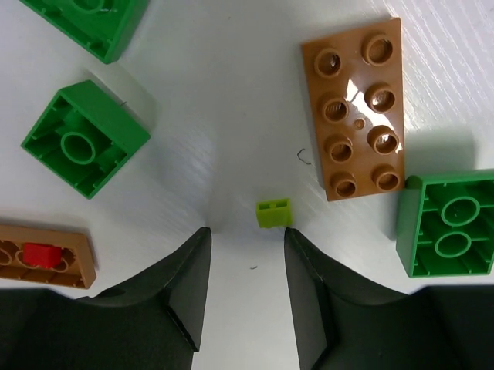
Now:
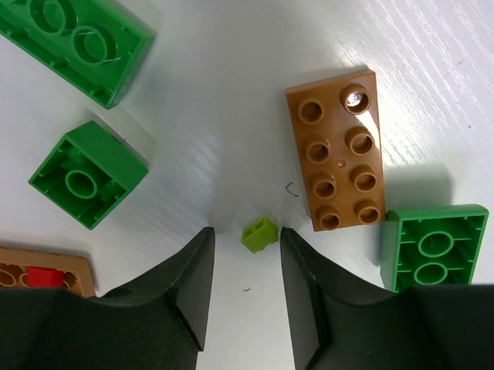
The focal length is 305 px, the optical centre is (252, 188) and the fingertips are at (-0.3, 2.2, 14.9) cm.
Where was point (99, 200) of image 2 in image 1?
[97, 169]
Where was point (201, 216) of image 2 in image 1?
[206, 189]
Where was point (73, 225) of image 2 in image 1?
[70, 197]
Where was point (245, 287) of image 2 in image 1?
[252, 265]
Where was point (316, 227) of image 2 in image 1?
[330, 196]
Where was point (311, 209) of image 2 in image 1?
[325, 177]
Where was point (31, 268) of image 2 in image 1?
[27, 245]
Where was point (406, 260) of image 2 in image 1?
[426, 231]
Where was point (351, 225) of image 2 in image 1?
[368, 193]
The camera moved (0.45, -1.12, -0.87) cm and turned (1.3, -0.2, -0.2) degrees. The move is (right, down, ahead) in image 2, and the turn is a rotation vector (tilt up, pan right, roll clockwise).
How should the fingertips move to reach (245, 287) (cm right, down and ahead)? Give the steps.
Match in image 1: (252, 265)
Lens distortion: small
Without the rotation = (252, 265) rotated by (-1.3, 0.2, 0.2) degrees = (253, 272)
Shift in y = 272 − 287 = -15 px
Pixels from centre = 272 − 188 = 84 px
Depth = (focal length × move down − pixels from centre × move ahead) / shift = (305 × (-1.12) − 84 × (-0.87)) / (-15) = (-341.6 − (-73.08)) / (-15) = -268.52 / (-15) = 17.9 cm
Right of the camera = (x − centre x) × depth / focal length = (245 − 252) × 17.9 / 305 = -0.4 cm
Down from the camera = (y − centre y) × depth / focal length = (287 − 188) × 17.9 / 305 = 5.8 cm
Offset = (right, down, depth) − fingertips = (-0.4, 5.8, 17.9) − (-0.3, 2.2, 14.9) = (-0.1, 3.6, 3.0) cm
Between the fingers? no
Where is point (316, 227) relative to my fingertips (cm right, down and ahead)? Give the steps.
Match in image 1: (330, 196)
Lens distortion: small
Without the rotation = (330, 196) rotated by (-1.3, 0.2, 0.2) degrees = (331, 203)
Shift in y = 203 − 227 = -24 px
Pixels from centre = 203 − 188 = 15 px
Depth = (focal length × move down − pixels from centre × move ahead) / shift = (305 × (-1.12) − 15 × (-0.87)) / (-24) = (-341.6 − (-13.05)) / (-24) = -328.55 / (-24) = 13.7 cm
Right of the camera = (x − centre x) × depth / focal length = (316 − 252) × 13.7 / 305 = 2.9 cm
Down from the camera = (y − centre y) × depth / focal length = (227 − 188) × 13.7 / 305 = 1.8 cm
Offset = (right, down, depth) − fingertips = (2.9, 1.8, 13.7) − (-0.3, 2.2, 14.9) = (3.2, -0.4, -1.2) cm
Between the fingers? maybe
